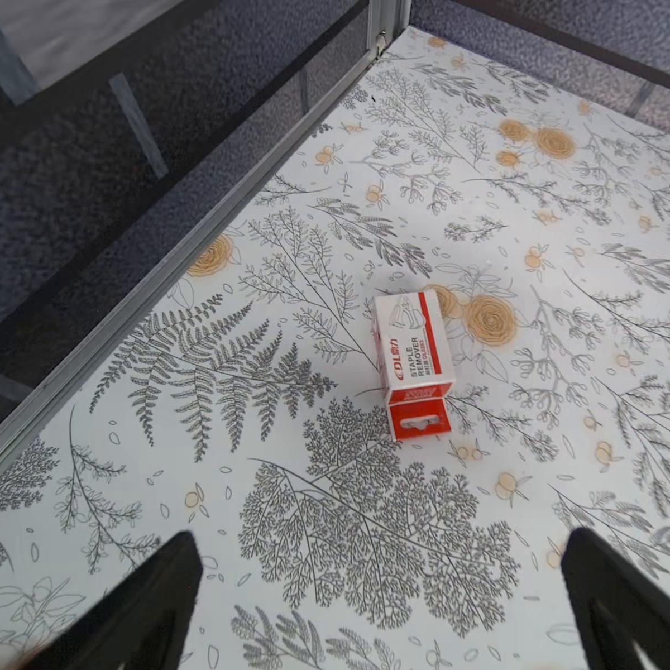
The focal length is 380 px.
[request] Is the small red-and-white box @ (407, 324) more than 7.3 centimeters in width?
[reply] no
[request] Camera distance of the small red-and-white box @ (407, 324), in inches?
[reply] approximately 9.1 inches
